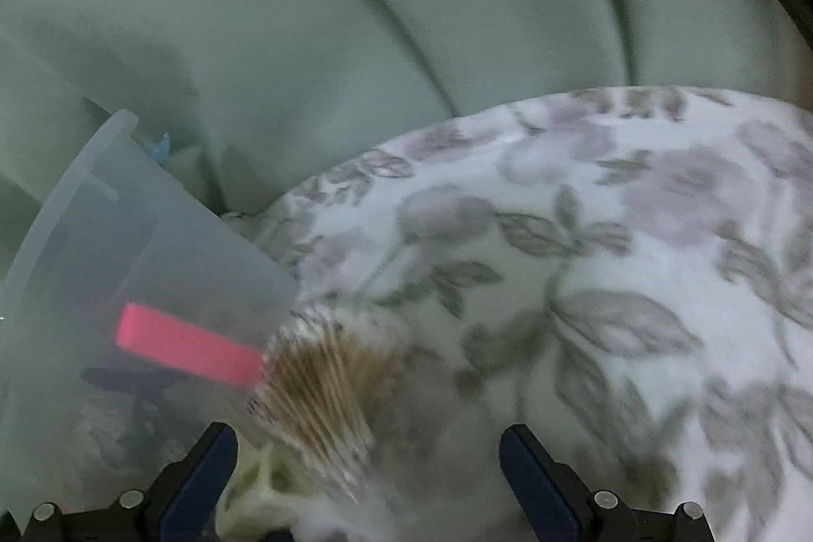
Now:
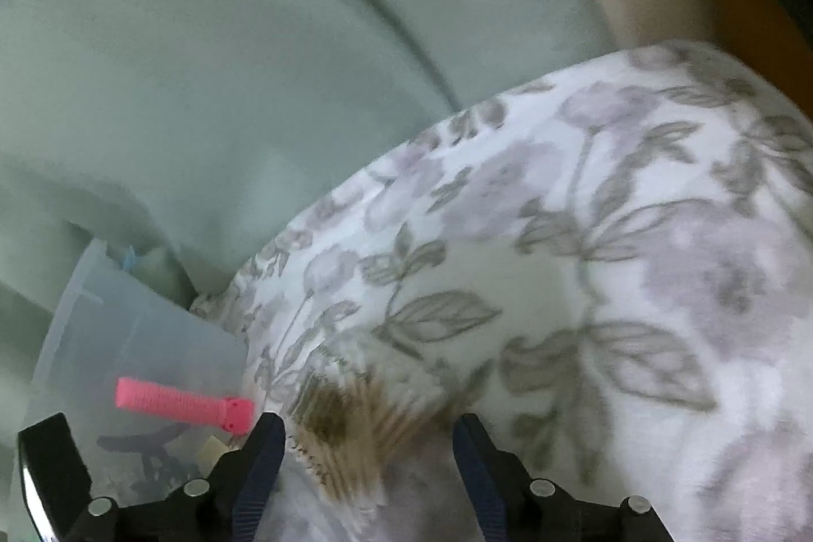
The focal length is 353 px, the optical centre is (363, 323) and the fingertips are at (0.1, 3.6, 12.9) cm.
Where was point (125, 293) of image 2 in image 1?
[149, 190]
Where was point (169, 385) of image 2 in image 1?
[189, 321]
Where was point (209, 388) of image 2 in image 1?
[243, 331]
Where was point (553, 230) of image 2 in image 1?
[752, 265]
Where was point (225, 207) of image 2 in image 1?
[303, 110]
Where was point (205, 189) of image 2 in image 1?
[283, 80]
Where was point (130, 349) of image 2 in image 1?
[144, 264]
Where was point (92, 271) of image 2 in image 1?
[108, 154]
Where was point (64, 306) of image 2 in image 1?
[60, 195]
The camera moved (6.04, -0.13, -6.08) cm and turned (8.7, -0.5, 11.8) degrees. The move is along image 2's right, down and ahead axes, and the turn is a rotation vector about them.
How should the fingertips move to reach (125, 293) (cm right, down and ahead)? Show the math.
Same point in image 1: (149, 190)
Lens distortion: too large to triangulate
Depth by eye: about 22.2 cm
Right of the camera: about -18.0 cm
Down from the camera: about -2.3 cm
From the fingertips = (right, down, depth) - fingertips = (-18.0, -2.3, 22.2) - (0.1, 3.6, 12.9) = (-18.1, -5.9, 9.3) cm
Between the fingers? no
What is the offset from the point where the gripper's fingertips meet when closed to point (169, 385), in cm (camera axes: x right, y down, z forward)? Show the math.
Same point in image 1: (189, 321)
Lens distortion: too large to triangulate
Depth by eye: about 23.7 cm
Right of the camera: about -14.8 cm
Down from the camera: about 4.8 cm
From the fingertips = (right, down, depth) - fingertips = (-14.8, 4.8, 23.7) - (0.1, 3.6, 12.9) = (-14.9, 1.2, 10.8) cm
Between the fingers? no
